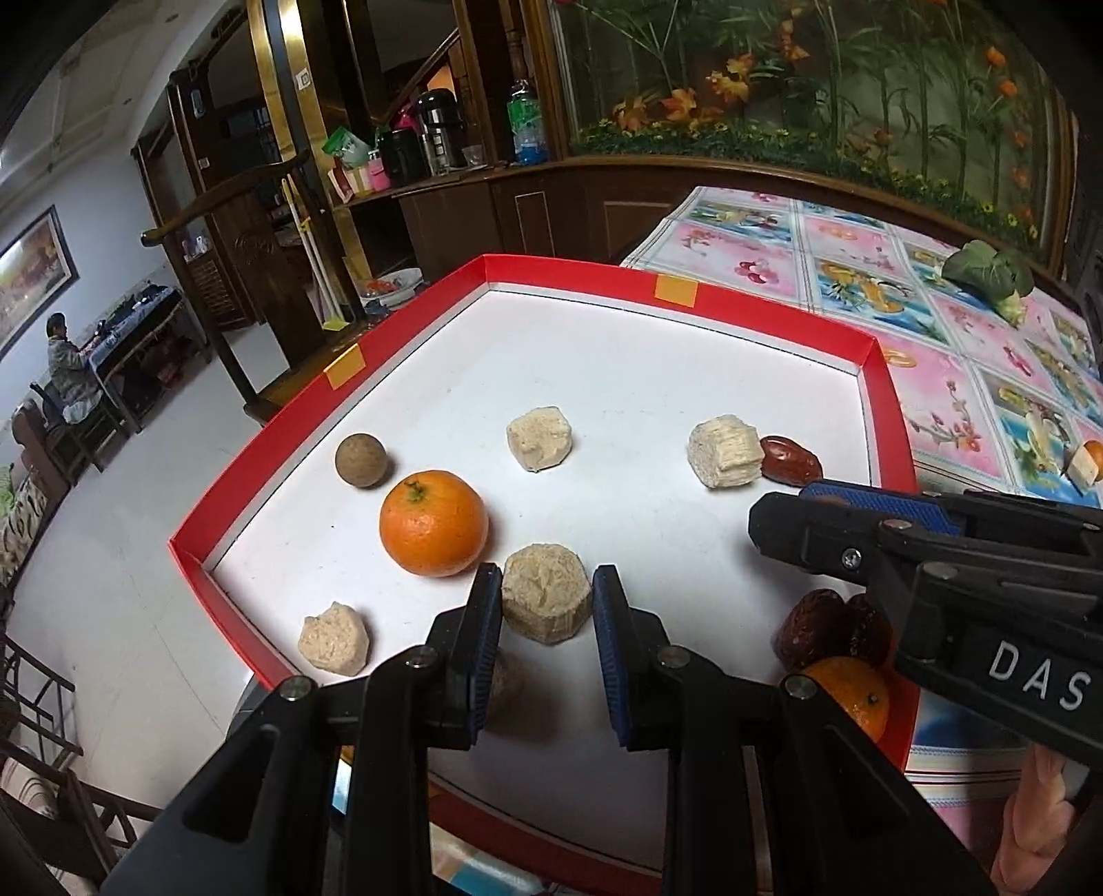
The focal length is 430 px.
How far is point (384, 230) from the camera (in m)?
1.67
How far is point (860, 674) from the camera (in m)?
0.08
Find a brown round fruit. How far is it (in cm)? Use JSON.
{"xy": [362, 455], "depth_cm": 15.6}
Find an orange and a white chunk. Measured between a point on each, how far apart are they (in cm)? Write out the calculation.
Orange: pixel (434, 524), depth ≈ 12.0 cm
White chunk: pixel (725, 452), depth ≈ 13.8 cm
Offset in the image plane ≈ 9.7 cm
Depth offset = 13.8 - 12.0 = 1.8 cm
Total distance = √(offset in the image plane² + depth offset²) = √(9.7² + 1.8²) = 9.9 cm
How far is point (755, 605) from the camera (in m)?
0.12
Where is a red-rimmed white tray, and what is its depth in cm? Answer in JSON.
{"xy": [507, 337], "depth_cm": 23.3}
